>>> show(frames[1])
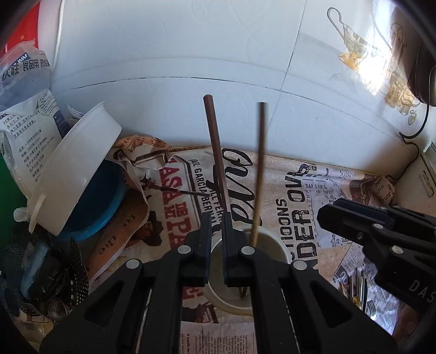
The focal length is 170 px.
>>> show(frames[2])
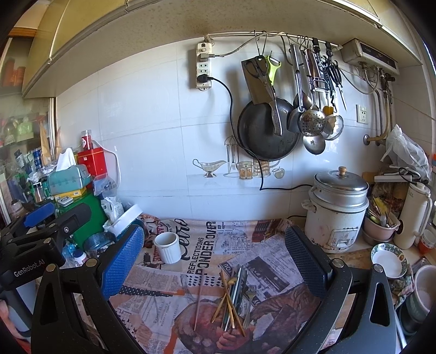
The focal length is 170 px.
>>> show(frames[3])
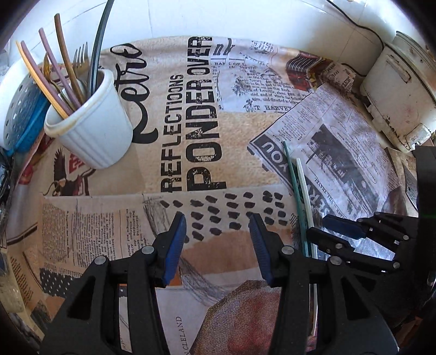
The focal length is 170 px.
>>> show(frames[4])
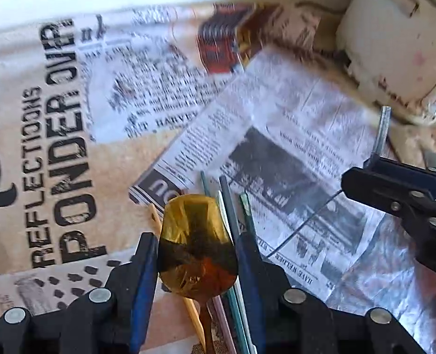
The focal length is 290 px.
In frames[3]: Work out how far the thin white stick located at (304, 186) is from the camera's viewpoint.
Approx. 17.9 cm

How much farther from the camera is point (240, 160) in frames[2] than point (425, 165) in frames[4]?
31.2 cm

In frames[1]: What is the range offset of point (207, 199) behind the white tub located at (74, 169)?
Approx. 17.1 cm

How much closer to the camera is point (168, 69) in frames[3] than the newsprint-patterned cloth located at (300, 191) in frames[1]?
5.6 cm

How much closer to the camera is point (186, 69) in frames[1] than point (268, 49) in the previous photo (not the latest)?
5.8 cm

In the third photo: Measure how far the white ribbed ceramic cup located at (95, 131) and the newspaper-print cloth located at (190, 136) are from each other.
Approx. 11.2 cm

